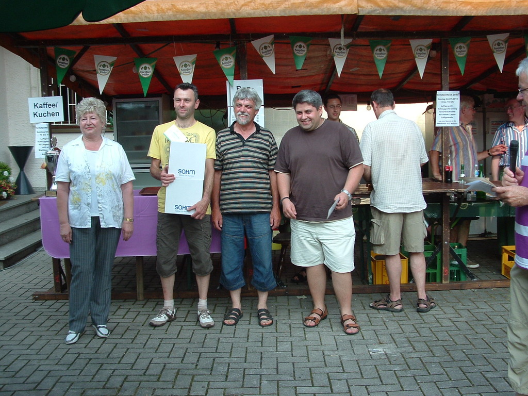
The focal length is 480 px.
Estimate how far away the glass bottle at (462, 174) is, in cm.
586.7
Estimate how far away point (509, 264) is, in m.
5.375
